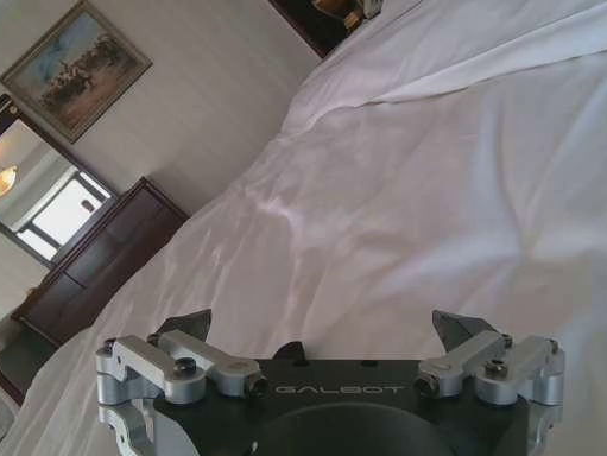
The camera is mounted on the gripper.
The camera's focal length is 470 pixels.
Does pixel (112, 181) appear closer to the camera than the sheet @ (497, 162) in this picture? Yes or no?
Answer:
no
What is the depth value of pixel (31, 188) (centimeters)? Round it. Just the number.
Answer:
312
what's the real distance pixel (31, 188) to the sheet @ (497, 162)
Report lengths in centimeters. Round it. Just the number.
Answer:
343
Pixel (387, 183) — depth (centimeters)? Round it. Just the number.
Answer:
45
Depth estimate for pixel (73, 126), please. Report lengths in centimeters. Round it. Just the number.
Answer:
316
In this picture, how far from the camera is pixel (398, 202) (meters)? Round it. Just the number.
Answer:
0.40
